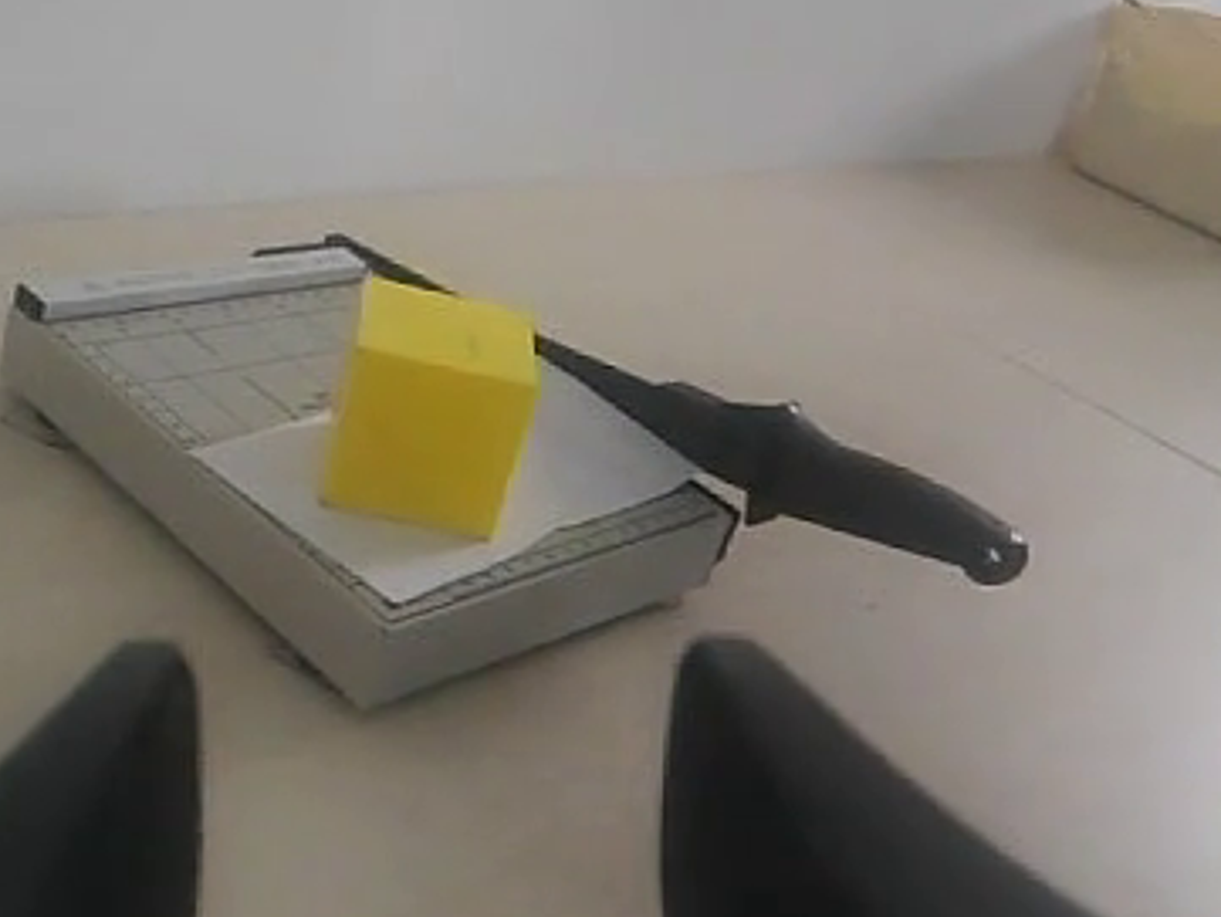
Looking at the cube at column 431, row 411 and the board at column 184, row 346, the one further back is the board.
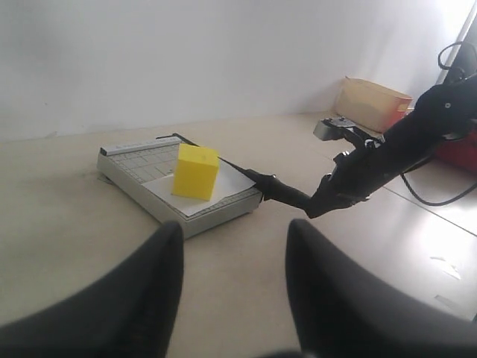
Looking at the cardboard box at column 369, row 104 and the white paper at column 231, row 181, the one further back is the cardboard box.
